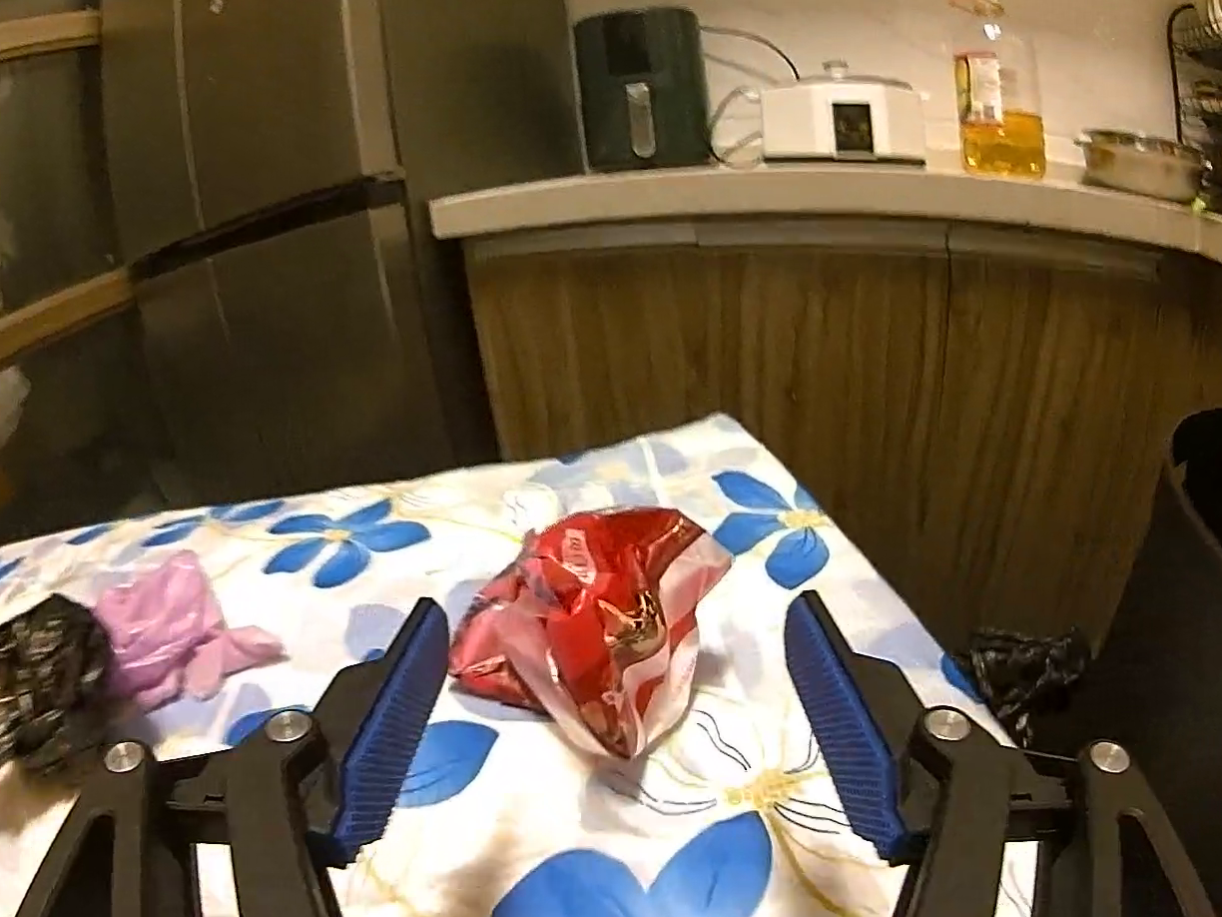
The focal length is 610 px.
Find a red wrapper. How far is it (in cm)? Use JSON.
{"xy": [615, 628], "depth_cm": 15.8}
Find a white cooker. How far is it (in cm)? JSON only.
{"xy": [845, 119], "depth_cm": 73.3}
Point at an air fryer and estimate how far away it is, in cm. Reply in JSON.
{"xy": [640, 89], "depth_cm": 84.6}
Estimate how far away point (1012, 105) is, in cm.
70.8
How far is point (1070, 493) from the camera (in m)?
0.642
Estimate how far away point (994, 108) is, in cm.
71.1
